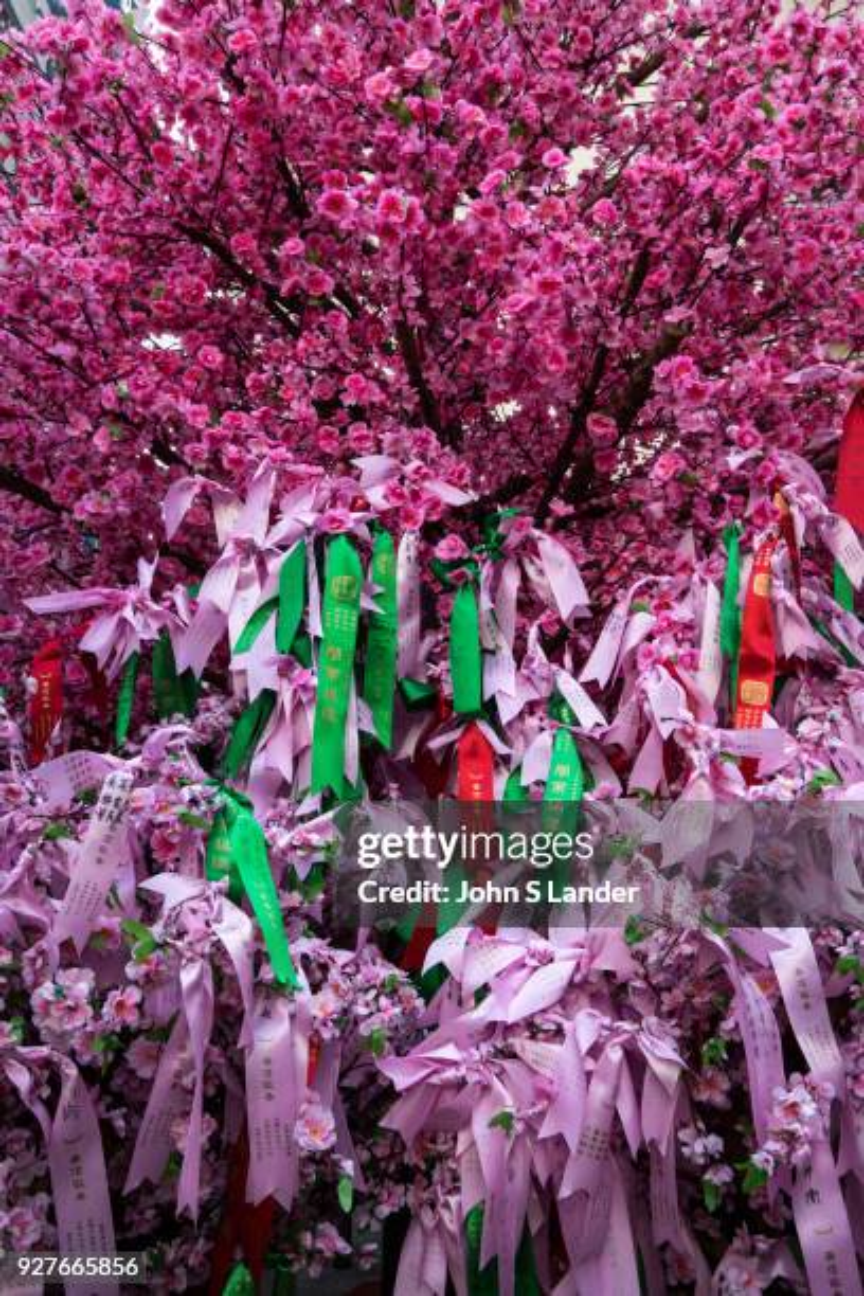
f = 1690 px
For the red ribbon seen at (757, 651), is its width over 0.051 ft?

yep

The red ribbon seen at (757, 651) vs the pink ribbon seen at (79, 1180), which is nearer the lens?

pink ribbon

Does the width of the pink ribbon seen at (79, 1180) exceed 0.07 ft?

yep

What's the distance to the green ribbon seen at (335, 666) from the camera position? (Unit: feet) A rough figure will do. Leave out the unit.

5

